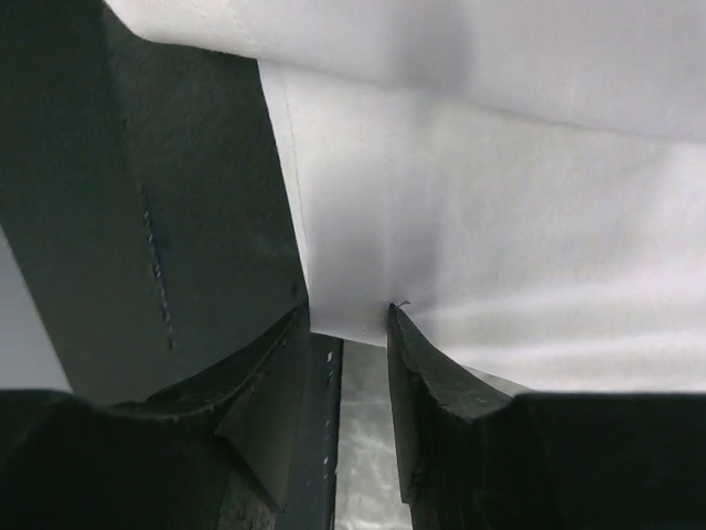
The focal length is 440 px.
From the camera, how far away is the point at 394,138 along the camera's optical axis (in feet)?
0.385

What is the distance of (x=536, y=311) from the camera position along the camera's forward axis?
5.52 inches

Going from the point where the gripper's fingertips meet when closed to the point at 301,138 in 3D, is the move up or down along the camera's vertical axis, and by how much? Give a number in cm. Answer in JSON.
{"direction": "up", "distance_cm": 5.3}

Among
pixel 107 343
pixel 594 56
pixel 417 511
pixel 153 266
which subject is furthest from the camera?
pixel 107 343

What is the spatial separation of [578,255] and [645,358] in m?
0.048

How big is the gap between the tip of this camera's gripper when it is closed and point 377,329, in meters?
0.013

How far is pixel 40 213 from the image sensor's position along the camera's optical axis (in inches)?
5.74

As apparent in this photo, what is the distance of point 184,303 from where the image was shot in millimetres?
158

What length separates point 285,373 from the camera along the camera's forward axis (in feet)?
0.365

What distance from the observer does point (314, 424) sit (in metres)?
0.185

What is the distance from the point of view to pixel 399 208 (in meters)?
0.128

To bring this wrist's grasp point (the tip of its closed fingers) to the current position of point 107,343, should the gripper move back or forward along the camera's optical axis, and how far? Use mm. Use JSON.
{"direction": "forward", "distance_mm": 27}

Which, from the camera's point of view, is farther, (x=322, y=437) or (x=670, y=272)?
(x=322, y=437)

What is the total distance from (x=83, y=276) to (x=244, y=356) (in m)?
0.098

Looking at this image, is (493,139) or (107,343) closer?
(493,139)

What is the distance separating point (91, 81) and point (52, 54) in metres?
0.011

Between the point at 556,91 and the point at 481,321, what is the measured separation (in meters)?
0.074

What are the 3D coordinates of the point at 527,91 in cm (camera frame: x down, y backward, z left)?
(-4.2, -10.6, -4.1)

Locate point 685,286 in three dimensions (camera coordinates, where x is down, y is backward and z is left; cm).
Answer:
(0.7, -12.7, -9.6)

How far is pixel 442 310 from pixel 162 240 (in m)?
0.097

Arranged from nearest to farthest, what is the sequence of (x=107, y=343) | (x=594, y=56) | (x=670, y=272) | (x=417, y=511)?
(x=417, y=511)
(x=594, y=56)
(x=670, y=272)
(x=107, y=343)

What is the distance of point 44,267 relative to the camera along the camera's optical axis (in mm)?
159

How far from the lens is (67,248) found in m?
0.152

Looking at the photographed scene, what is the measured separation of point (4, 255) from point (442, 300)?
16.1 centimetres

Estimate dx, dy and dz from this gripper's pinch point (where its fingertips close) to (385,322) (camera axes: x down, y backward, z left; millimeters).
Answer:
(2, -2, -14)

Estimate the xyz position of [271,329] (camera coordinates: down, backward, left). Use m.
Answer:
(0.018, -0.120, 0.025)

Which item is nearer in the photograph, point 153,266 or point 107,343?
point 153,266
